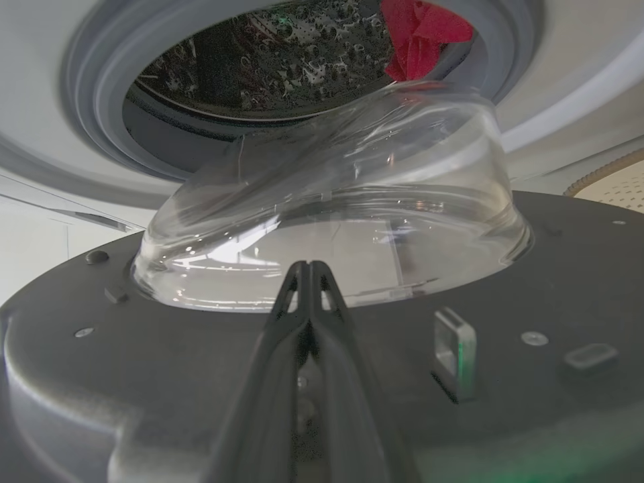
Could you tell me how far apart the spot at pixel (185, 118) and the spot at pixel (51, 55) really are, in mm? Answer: The distance is about 162 millimeters.
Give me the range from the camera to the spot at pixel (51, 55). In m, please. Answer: Its depth is about 0.149 meters.
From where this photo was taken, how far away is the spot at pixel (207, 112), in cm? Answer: It's roughly 33.1 centimeters from the lens.
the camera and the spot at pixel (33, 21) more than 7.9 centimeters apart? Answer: yes
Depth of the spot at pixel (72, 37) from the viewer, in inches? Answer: Estimated at 5.5 inches.
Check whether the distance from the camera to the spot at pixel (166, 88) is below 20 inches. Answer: yes
